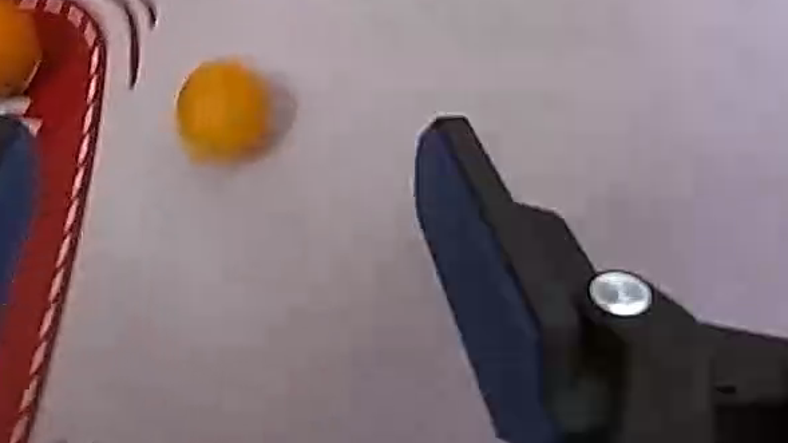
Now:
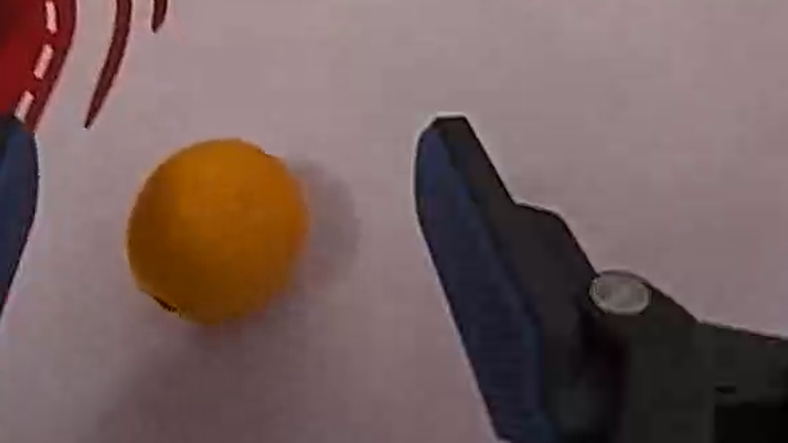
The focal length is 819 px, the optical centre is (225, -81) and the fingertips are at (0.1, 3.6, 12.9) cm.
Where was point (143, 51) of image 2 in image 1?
[151, 41]
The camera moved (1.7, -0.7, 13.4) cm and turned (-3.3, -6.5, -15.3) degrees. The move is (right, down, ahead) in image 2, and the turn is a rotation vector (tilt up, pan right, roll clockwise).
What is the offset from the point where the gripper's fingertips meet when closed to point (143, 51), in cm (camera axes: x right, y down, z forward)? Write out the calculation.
In image 1: (151, 41)
Lens distortion: small
Corrected for the turn = (151, 41) rotated by (3.3, 6.5, 15.3) degrees = (220, -18)
Disparity in x = 220 - 143 = 77 px
Pixels from centre = 220 - 225 = -5 px
Depth = (focal length * move right - pixels from centre * move ahead) / disparity = (819 * 1.7 - (-5) * 13.4) / 77 = (1392.3 - (-67)) / 77 = 1459.3 / 77 = 19.0 cm
Right of the camera = (x - centre x) * depth / focal length = (143 - 225) * 19.0 / 819 = -1.9 cm
Down from the camera = (y - centre y) * depth / focal length = (51 - (-81)) * 19.0 / 819 = 3.1 cm
Offset = (right, down, depth) - fingertips = (-1.9, 3.1, 19.0) - (0.1, 3.6, 12.9) = (-2.0, -0.5, 6.1) cm
Between the fingers? no
